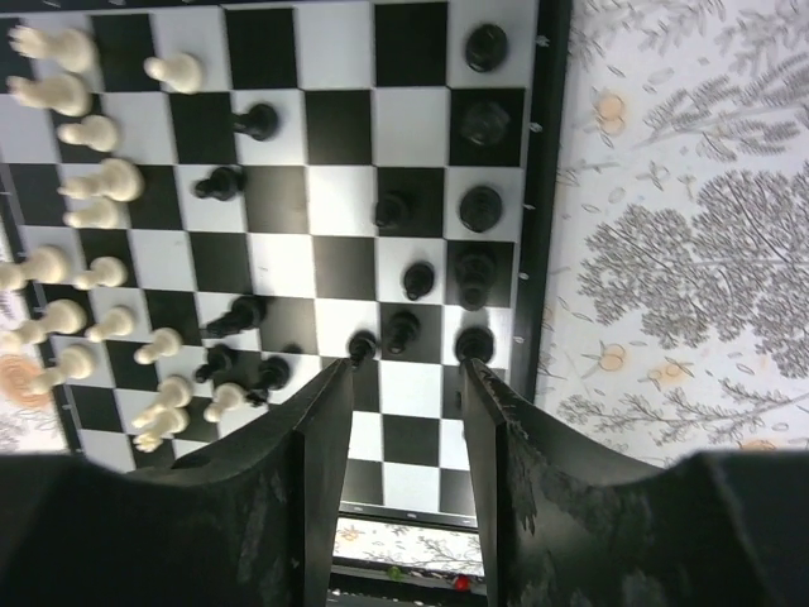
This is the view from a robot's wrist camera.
The horizontal offset in the image from the tool tip to the black pawn at (259, 120) is 6 centimeters to the left.
Laterally, the white pawn at (181, 70) lies away from the gripper tips by 9 centimeters to the left.
The fingertips would draw even with the black pawn at (259, 120) after a forward move of 11 centimeters.
Measured at the fingertips, my distance to the board at (369, 82) is 13 centimeters.
